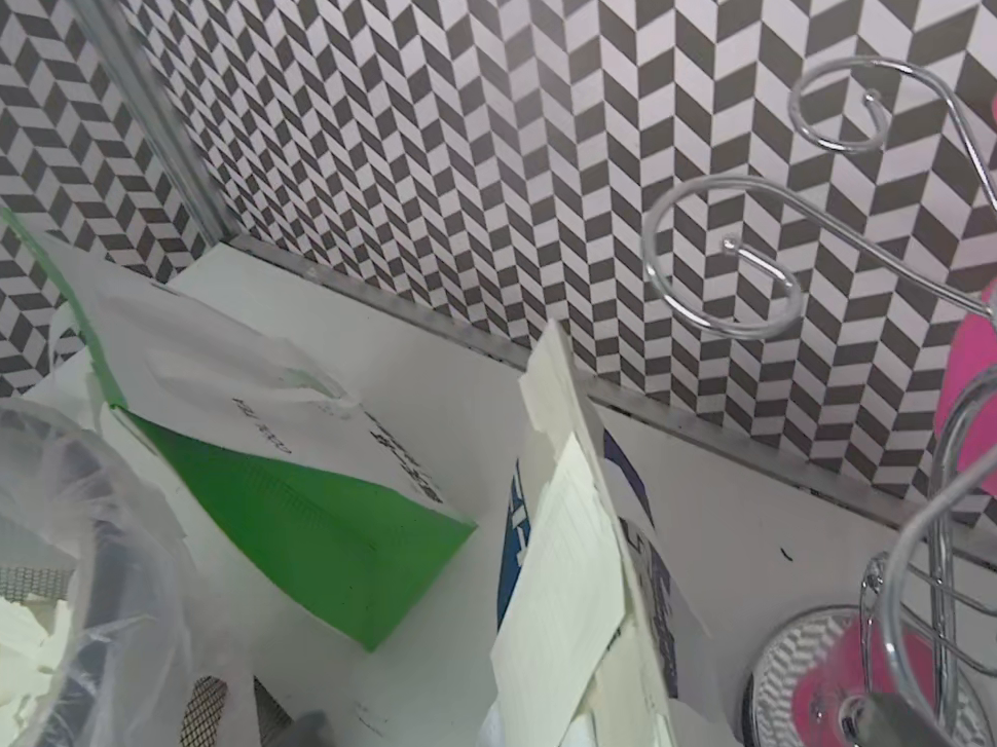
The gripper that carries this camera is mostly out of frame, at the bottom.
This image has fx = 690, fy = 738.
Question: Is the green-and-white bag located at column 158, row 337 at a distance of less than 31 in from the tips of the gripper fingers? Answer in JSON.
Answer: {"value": true}

